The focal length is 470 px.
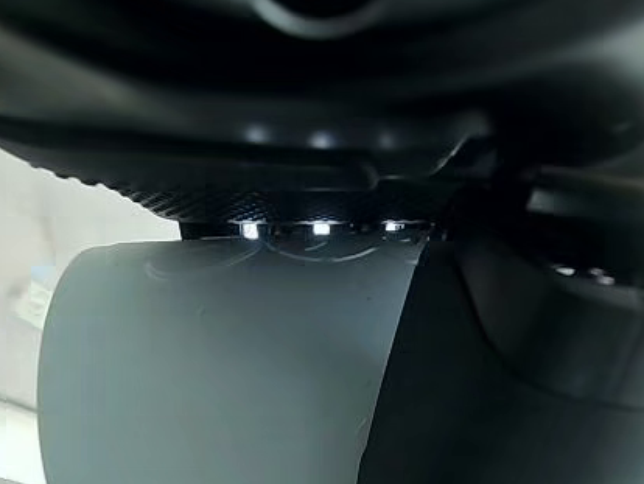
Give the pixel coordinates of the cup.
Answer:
(212,383)

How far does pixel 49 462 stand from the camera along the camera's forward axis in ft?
0.280

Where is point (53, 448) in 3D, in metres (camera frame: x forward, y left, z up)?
(0.085, 0.051, -0.039)

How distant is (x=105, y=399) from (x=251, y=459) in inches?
1.17

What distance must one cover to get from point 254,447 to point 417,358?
0.034 m

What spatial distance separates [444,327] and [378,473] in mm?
27

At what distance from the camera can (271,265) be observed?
0.088 meters

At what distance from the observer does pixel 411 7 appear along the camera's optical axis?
0.051 meters

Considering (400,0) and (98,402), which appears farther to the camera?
(98,402)

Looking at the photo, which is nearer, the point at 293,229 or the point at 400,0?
the point at 400,0

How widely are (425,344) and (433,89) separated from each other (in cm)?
3.2

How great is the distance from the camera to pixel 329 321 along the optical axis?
3.22 inches

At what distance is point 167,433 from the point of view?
8.0cm

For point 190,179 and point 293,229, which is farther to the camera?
point 293,229

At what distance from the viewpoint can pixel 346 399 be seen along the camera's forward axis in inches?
3.03

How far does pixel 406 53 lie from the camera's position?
5.2 cm

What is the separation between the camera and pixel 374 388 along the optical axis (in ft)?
0.252

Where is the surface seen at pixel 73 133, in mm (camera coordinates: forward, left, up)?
(56, 28, 12)
